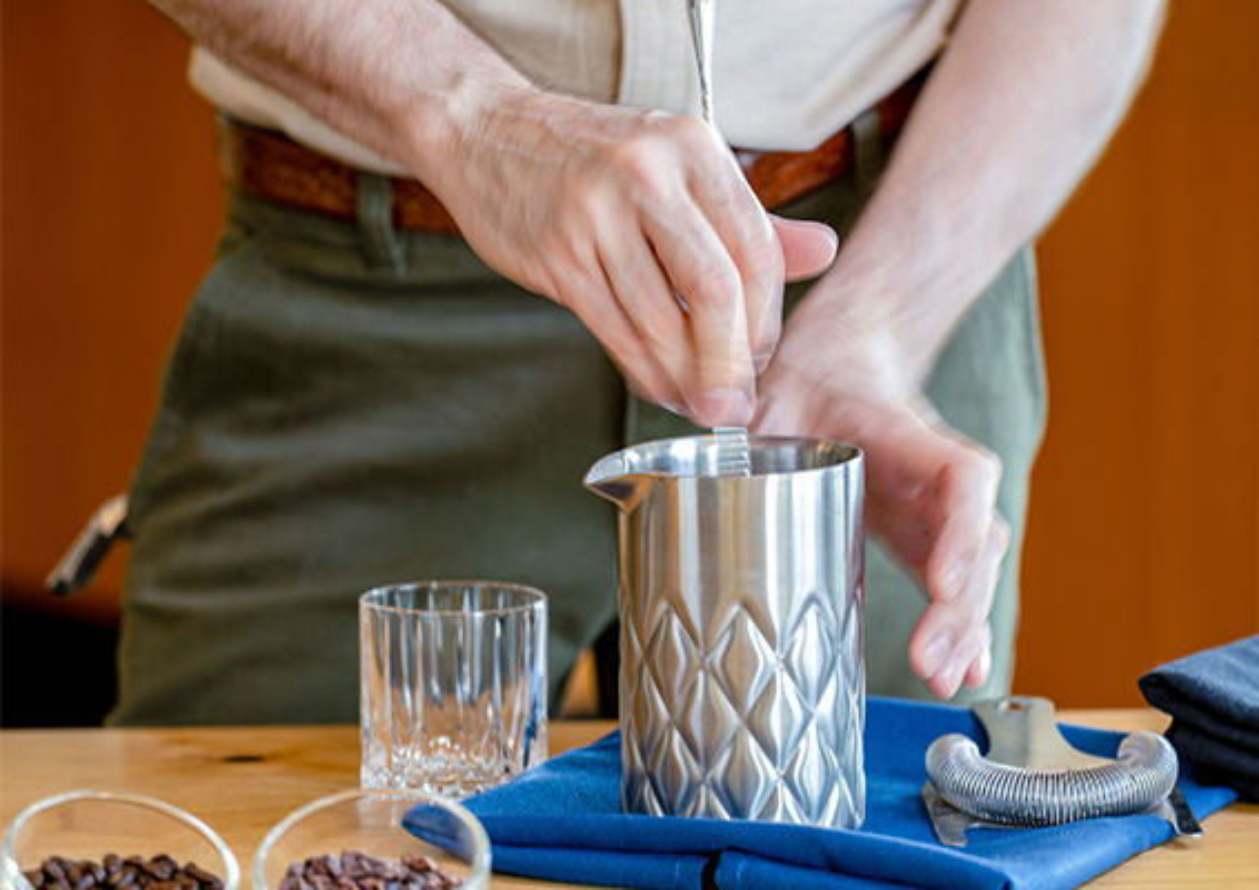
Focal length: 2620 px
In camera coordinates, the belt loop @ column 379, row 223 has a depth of 1.26 m.
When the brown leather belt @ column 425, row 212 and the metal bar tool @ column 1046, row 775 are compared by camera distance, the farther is the brown leather belt.
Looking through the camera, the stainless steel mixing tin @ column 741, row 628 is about 0.94 m away.
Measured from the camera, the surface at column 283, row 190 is 1.30 m away.
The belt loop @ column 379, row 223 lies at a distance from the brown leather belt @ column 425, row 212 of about 0.02 m.
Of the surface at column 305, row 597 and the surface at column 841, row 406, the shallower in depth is the surface at column 841, row 406.
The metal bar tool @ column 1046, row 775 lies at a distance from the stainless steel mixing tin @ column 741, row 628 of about 0.13 m.
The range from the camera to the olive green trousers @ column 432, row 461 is 1.31 m.
